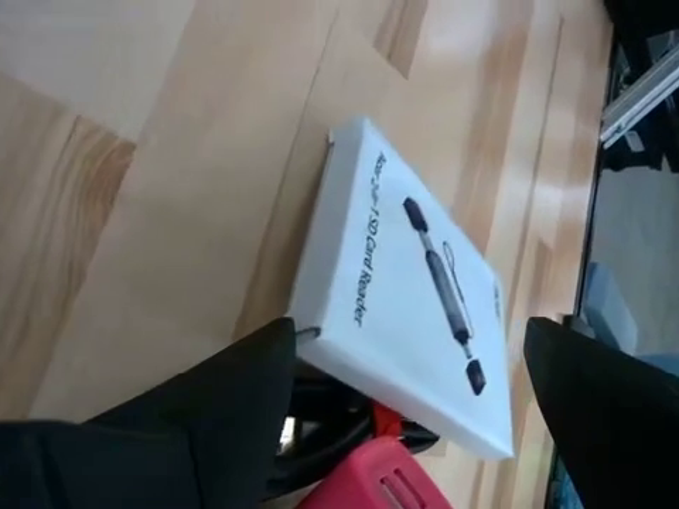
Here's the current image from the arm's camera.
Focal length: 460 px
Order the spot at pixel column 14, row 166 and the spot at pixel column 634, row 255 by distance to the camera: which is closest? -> Between the spot at pixel column 14, row 166 and the spot at pixel column 634, row 255, the lens is nearest to the spot at pixel column 14, row 166.
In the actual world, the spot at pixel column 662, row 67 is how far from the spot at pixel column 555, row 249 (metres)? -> Measured point to point, the spot at pixel column 662, row 67 and the spot at pixel column 555, row 249 are 0.193 m apart.
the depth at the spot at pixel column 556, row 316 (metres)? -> In camera coordinates, the spot at pixel column 556, row 316 has a depth of 0.312 m.
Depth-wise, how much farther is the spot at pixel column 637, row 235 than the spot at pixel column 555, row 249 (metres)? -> Subtracting the depth of the spot at pixel column 555, row 249 from that of the spot at pixel column 637, row 235 gives 2.808 m.
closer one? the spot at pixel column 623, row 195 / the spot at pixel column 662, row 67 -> Weighing the spot at pixel column 623, row 195 against the spot at pixel column 662, row 67 for camera distance, the nearer is the spot at pixel column 662, row 67.
